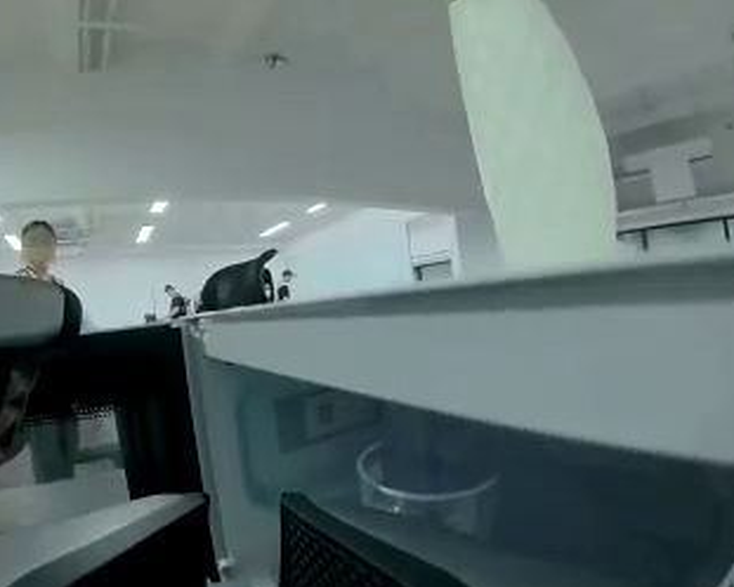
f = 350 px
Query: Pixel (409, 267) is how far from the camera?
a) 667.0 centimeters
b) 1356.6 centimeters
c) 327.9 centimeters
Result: a)
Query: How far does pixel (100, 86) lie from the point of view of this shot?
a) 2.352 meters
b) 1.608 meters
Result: a)
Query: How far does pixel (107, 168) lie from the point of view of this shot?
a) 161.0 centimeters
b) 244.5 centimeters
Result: b)
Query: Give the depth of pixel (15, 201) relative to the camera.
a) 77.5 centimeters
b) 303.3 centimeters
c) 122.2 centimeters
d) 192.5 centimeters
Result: d)
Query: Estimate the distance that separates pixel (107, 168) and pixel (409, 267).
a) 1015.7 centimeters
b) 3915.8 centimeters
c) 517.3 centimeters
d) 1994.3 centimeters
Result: c)
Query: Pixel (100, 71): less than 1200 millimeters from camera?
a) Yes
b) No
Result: b)
